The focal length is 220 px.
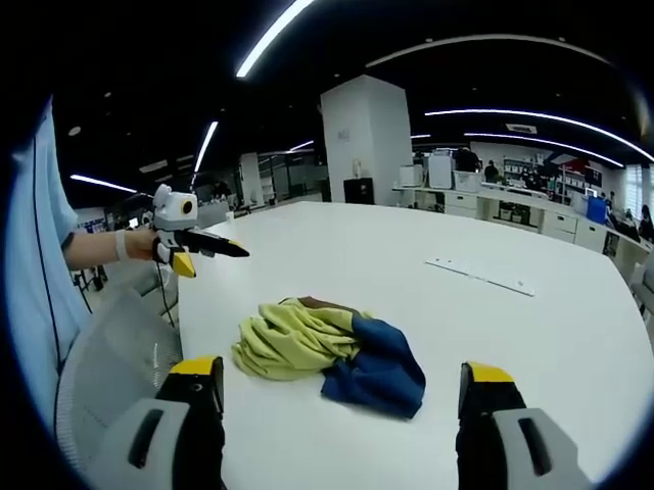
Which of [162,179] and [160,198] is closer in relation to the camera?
[160,198]

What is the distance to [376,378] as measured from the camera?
19.4cm

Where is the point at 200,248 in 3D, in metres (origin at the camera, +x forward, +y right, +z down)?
(0.308, -0.227, -0.020)

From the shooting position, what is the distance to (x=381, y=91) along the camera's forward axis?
2.440 metres

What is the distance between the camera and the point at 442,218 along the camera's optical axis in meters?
0.892

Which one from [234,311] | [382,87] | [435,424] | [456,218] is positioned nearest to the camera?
[435,424]

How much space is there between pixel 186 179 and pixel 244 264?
579.3 cm

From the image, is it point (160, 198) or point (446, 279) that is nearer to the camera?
point (160, 198)

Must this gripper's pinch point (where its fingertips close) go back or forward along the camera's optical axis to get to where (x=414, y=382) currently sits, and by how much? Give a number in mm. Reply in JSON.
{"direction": "forward", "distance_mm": 64}

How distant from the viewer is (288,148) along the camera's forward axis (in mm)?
5230

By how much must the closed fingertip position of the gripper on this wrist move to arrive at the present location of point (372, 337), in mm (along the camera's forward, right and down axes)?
(100, 28, 30)

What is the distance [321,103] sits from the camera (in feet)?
9.601

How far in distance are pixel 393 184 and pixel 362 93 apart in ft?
4.687

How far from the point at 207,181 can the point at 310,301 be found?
6193mm

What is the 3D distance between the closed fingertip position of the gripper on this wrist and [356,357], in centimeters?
12.0

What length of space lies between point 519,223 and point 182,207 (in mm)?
5060

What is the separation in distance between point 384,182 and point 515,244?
7.994 ft

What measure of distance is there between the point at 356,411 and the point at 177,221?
1.209ft

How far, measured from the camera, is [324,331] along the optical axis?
259 mm

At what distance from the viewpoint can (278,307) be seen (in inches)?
10.88

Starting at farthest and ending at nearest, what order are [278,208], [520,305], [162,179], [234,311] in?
[162,179] → [278,208] → [234,311] → [520,305]

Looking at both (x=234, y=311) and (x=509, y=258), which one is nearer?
(x=234, y=311)

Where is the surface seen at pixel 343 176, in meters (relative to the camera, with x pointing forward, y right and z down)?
(3.067, 0.097, -1.268)

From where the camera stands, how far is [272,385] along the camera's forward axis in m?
0.237

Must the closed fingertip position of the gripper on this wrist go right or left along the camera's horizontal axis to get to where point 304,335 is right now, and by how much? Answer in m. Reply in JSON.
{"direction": "left", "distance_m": 0.053}

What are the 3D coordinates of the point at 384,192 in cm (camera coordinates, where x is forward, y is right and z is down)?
(280.6, 64.7, -93.4)

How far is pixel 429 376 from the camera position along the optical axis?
0.730 ft
